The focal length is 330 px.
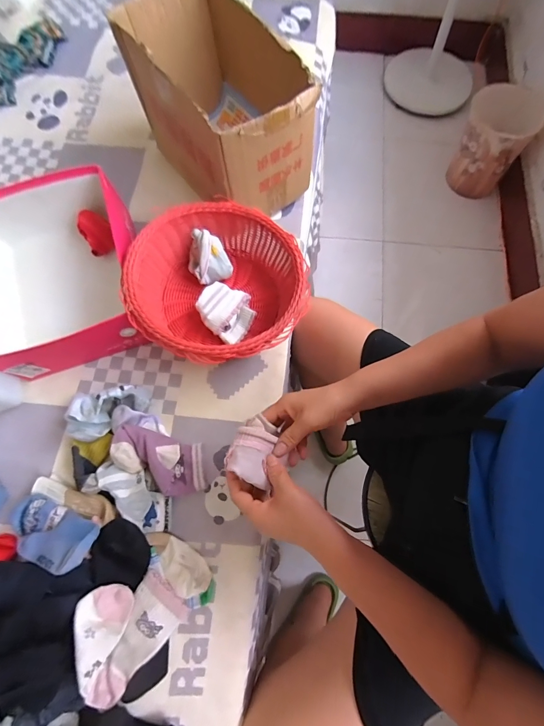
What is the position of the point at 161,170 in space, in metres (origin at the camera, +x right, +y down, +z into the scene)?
(-0.226, -0.396, 0.771)

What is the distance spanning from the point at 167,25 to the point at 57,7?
1.857 ft

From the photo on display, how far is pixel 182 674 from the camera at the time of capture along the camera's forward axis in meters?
0.435

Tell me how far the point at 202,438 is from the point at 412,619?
37.9cm

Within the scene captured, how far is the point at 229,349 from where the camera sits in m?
0.507

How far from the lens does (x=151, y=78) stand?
0.589 meters

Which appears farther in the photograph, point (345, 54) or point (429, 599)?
point (345, 54)

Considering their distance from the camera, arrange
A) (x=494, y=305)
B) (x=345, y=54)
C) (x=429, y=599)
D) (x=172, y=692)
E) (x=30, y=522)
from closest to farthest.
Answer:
(x=429, y=599), (x=172, y=692), (x=30, y=522), (x=494, y=305), (x=345, y=54)

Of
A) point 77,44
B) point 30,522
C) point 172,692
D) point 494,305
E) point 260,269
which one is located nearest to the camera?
point 172,692

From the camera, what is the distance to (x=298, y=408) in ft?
1.340

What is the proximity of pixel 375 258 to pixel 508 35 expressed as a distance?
1301mm

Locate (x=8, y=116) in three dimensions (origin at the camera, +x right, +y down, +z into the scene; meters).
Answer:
(-0.567, -0.527, 0.847)

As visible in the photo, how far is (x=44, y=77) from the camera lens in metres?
0.870

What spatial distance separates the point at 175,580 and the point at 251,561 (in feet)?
0.358

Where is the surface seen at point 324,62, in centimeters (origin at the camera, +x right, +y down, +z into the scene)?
(13.8, -73.0, 88.5)

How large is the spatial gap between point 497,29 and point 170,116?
1.678m

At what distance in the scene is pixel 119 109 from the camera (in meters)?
0.805

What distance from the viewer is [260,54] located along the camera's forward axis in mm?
612

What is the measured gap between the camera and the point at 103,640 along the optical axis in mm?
427

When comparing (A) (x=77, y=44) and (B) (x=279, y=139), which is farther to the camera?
(A) (x=77, y=44)

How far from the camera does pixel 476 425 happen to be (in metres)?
0.362

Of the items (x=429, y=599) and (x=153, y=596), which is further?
(x=153, y=596)

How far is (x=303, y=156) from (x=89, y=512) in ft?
2.239
